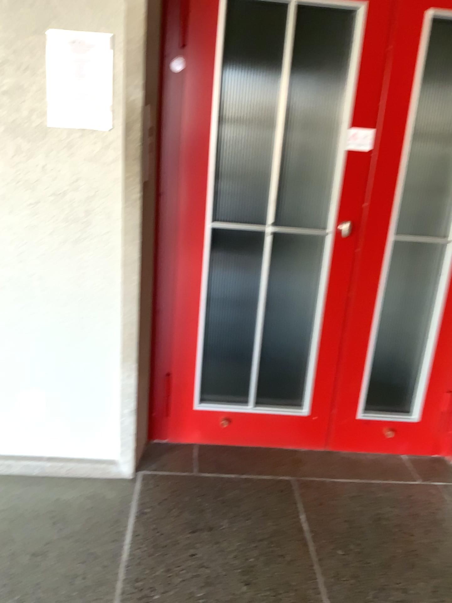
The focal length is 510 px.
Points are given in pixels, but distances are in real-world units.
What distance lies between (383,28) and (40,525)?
2272 millimetres

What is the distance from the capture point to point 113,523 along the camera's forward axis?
190 cm

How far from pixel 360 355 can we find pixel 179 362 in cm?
84

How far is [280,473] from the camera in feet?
7.49

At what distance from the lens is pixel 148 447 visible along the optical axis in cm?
235

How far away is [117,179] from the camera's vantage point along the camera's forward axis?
184 centimetres

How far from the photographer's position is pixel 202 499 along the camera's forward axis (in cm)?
207

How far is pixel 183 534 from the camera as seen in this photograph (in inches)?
73.9

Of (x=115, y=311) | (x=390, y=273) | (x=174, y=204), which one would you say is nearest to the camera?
(x=115, y=311)

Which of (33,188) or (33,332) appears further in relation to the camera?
(33,332)

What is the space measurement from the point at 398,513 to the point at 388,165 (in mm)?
1440

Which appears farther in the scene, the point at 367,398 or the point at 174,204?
the point at 367,398

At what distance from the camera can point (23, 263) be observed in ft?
6.29

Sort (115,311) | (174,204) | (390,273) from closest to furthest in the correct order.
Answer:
(115,311)
(174,204)
(390,273)

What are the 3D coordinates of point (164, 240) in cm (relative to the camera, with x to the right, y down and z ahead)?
(-27, -25, 216)

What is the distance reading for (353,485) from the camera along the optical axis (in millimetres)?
2236

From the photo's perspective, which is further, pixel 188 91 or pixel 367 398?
pixel 367 398

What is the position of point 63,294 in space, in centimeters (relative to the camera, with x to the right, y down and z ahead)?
(-63, -2, 196)

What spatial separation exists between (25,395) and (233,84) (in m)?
3.00

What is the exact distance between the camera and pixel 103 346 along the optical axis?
6.66 feet

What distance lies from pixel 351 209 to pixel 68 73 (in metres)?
1.21

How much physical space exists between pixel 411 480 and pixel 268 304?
1043 mm

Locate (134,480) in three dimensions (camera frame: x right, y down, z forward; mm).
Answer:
(-394, 767, 2145)
